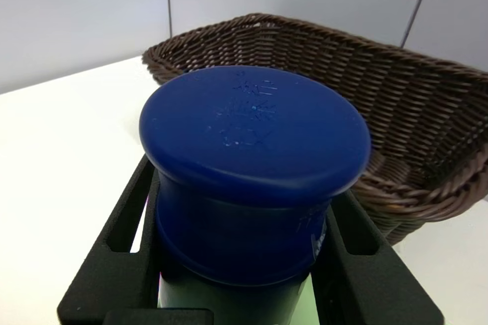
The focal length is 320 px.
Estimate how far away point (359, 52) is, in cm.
33.0
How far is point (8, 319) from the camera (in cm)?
21.9
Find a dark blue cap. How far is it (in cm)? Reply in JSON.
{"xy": [255, 136], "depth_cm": 7.4}
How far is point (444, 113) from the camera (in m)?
0.290
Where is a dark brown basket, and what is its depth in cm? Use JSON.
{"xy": [436, 106], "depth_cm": 29.2}
